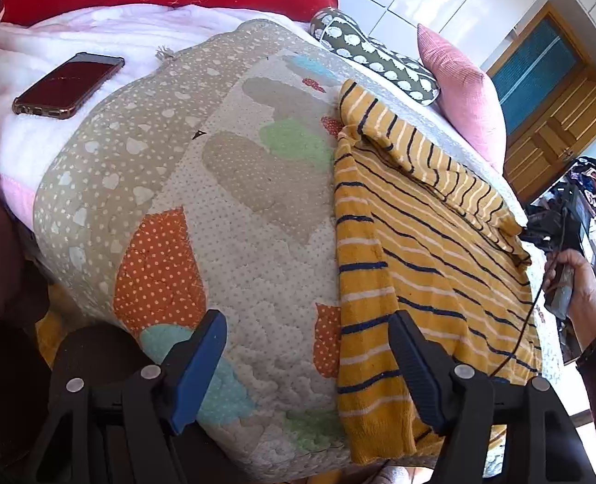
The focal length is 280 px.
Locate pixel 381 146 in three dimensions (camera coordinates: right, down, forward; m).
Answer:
(0.101, -0.117, 0.322)

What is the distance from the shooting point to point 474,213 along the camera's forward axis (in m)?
0.393

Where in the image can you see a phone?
[67, 85]

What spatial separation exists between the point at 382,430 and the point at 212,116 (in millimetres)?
306

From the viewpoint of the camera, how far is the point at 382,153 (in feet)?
1.105

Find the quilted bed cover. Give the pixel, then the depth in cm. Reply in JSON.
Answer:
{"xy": [227, 215], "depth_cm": 19.4}

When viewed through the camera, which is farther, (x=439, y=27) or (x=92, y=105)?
(x=439, y=27)

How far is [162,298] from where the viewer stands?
155mm

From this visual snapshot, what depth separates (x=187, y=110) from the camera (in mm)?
235

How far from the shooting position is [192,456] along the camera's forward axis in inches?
6.72

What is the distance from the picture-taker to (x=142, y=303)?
149 mm

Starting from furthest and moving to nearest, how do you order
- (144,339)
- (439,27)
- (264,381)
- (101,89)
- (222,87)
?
(439,27), (222,87), (101,89), (264,381), (144,339)

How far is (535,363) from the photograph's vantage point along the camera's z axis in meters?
0.258

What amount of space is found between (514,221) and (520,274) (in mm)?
95

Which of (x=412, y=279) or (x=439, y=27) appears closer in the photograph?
(x=412, y=279)

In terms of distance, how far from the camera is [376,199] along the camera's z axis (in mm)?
287

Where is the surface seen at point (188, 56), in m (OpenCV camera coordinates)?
(-0.146, -0.241, 0.294)

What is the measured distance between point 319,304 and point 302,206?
0.082 meters

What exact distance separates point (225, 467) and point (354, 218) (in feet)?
0.824

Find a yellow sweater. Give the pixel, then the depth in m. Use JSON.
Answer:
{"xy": [407, 261], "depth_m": 0.240}
